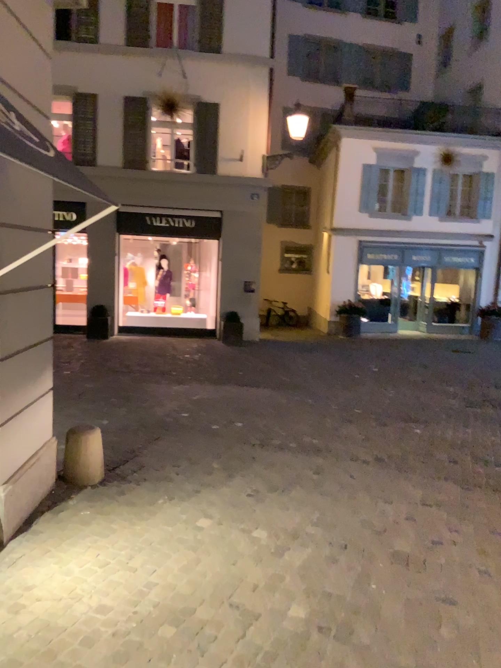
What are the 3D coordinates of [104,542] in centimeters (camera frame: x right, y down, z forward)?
(-90, 135, 345)

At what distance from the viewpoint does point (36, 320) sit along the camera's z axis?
3883 mm

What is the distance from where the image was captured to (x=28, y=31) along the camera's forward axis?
3.54m

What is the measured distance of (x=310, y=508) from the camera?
4.16 meters

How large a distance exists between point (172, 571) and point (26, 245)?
228cm

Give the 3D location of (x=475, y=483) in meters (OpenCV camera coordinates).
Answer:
(1.97, 1.36, 4.84)

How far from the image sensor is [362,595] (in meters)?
3.05

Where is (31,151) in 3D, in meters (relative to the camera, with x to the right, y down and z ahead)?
(-0.84, -0.67, 2.12)

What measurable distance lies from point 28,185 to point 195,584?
271 cm

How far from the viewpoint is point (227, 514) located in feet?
13.1

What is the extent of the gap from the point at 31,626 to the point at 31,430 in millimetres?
1479

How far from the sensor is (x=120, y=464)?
15.8 ft

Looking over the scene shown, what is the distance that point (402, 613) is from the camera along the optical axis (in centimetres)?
290

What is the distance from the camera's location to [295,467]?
4969mm

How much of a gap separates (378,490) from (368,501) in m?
0.25

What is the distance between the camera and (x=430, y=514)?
13.8ft

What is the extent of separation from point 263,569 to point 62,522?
1.41 metres
